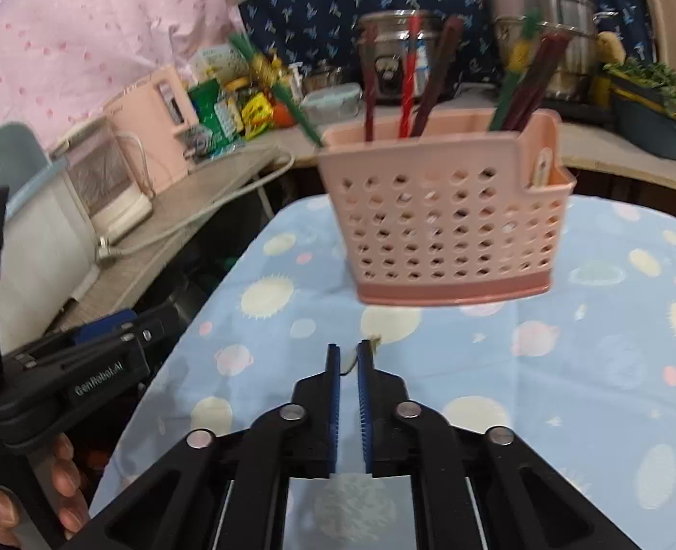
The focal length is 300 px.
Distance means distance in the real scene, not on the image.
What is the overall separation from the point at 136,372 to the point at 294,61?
117.9 centimetres

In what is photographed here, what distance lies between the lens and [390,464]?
0.206ft

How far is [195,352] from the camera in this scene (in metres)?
0.280

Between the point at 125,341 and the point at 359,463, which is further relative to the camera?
the point at 359,463

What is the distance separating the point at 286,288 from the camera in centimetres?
31.8

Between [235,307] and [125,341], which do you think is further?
[235,307]

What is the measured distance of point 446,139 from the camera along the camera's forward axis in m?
0.155

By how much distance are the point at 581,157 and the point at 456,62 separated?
2.194 ft

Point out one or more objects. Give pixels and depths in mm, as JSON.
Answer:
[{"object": "planet-print desk", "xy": [589, 341], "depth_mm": 172}, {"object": "pink perforated caddy", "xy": [444, 225], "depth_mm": 198}]

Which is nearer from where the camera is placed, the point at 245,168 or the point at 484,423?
the point at 484,423

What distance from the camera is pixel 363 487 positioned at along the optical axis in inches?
6.13

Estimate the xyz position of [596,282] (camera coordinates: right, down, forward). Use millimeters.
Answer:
(246, 6, 206)

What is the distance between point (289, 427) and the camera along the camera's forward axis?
7.1cm

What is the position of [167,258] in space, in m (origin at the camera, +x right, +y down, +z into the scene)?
(-0.215, -0.021, 0.333)

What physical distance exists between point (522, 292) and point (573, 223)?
14.7 centimetres

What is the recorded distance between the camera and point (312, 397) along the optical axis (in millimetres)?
89

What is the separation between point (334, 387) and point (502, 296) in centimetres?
19.7

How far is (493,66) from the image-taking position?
71.5 centimetres
